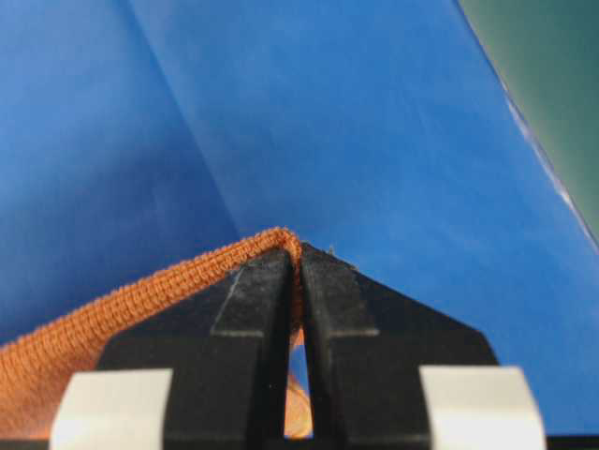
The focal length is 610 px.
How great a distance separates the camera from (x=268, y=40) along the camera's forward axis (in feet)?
1.090

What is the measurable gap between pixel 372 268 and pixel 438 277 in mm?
34

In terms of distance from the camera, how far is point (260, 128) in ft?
1.041

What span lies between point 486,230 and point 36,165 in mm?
228

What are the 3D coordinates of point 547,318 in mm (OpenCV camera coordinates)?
(128, 43, 309)

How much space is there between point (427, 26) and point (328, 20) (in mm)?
57

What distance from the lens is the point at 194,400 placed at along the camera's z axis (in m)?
0.077

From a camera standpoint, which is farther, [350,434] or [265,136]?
[265,136]

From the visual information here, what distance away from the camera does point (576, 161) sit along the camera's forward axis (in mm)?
334

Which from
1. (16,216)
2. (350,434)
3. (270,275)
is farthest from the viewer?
(16,216)

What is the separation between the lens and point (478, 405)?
76 millimetres

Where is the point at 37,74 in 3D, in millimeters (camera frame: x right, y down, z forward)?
(-131, -81, 308)

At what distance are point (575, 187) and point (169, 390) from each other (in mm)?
307

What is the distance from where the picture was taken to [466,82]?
341mm

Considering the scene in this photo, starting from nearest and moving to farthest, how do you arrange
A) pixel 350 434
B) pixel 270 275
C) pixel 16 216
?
pixel 350 434 → pixel 270 275 → pixel 16 216

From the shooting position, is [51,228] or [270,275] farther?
[51,228]

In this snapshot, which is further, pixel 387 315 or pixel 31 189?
pixel 31 189

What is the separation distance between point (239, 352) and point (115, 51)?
273mm

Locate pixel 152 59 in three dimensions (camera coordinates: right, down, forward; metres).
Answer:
(-0.075, -0.091, 0.318)

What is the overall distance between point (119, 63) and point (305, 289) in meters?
0.231

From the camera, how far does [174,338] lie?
0.086 meters

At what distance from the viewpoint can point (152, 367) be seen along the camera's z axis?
0.259 feet

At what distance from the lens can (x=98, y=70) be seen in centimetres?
31.3
